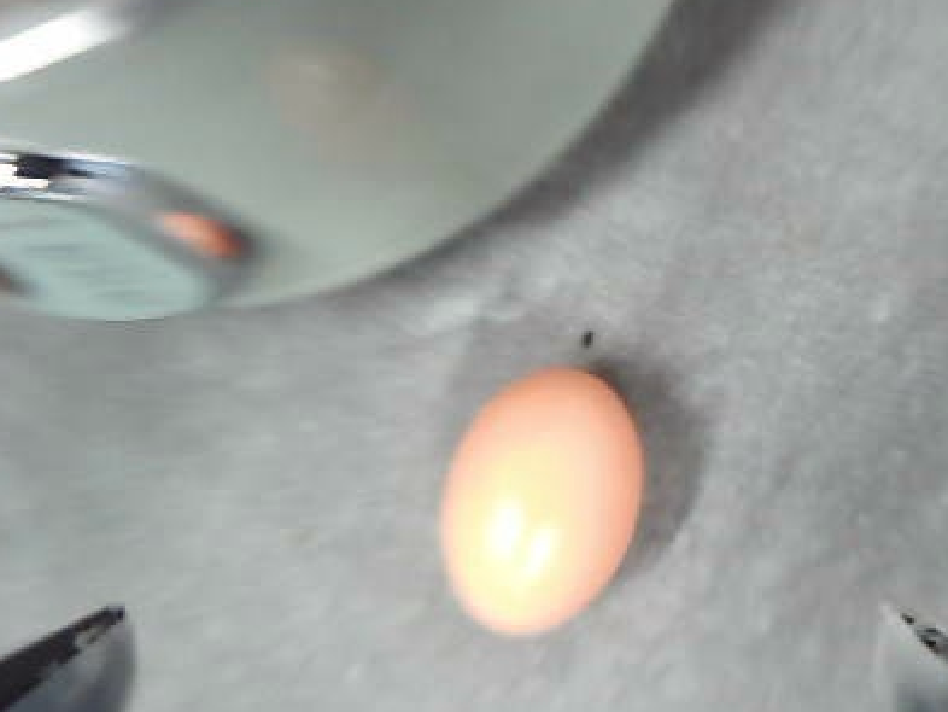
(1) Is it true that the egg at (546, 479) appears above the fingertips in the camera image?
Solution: yes
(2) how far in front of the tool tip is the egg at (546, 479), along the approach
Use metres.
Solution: 0.093 metres
